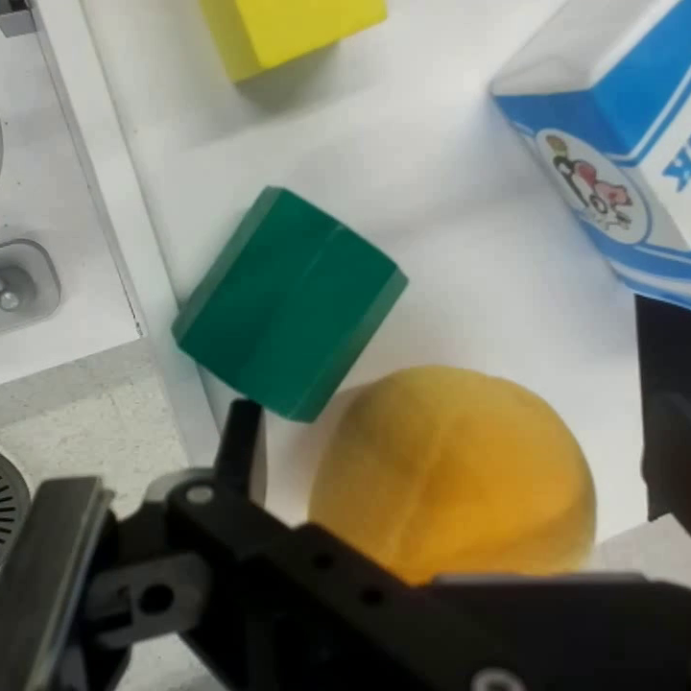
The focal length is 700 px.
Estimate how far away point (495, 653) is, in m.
0.07
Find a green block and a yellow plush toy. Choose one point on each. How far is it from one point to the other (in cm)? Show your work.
Green block: pixel (291, 302), depth ~ 14.9 cm
Yellow plush toy: pixel (458, 471), depth ~ 15.1 cm
Offset across the image ~ 5.1 cm
Depth offset = 15.1 - 14.9 = 0.2 cm
Straight-line distance = sqrt(offset across the image**2 + depth offset**2) = sqrt(5.1**2 + 0.2**2) = 5.1 cm
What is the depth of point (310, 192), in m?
0.17
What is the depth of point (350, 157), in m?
0.17
